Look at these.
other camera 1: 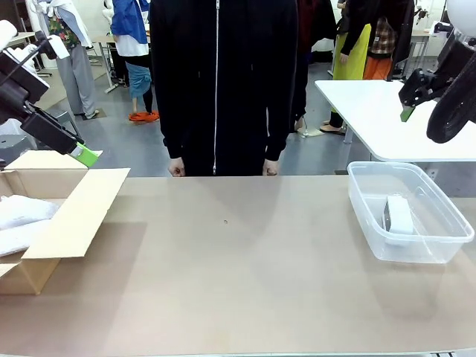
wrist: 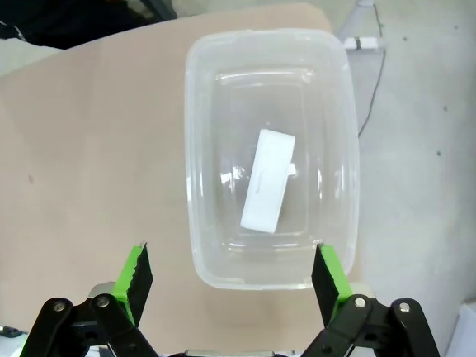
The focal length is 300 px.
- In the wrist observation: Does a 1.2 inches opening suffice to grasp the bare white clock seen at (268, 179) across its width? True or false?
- False
